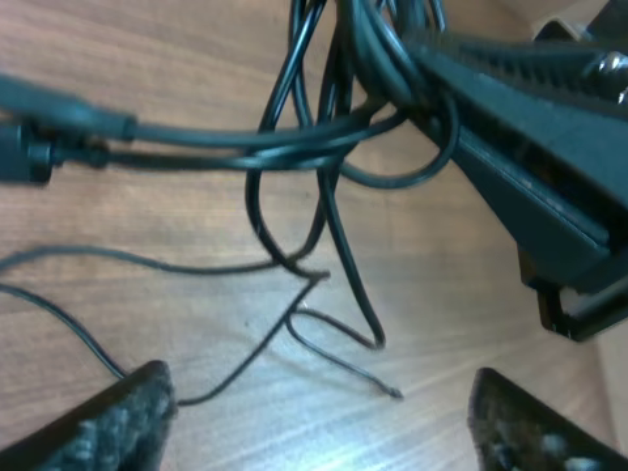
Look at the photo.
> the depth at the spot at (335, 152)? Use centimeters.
10.2 cm from the camera.
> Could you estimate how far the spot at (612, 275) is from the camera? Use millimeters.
The spot at (612, 275) sits about 118 mm away.
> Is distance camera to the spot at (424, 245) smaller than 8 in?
no
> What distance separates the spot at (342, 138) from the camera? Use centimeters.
It's roughly 10.1 cm from the lens.
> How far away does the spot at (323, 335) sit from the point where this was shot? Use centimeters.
That's 32.5 cm.
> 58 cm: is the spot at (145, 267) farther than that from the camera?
no
